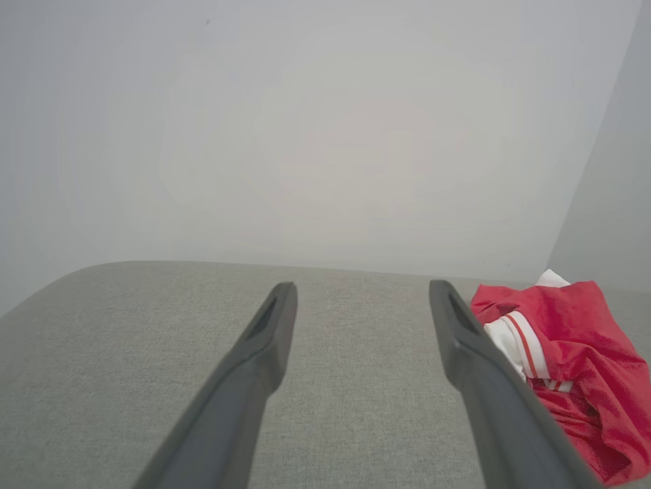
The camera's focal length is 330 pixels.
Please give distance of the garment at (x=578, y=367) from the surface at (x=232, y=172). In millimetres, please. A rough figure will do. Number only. 614
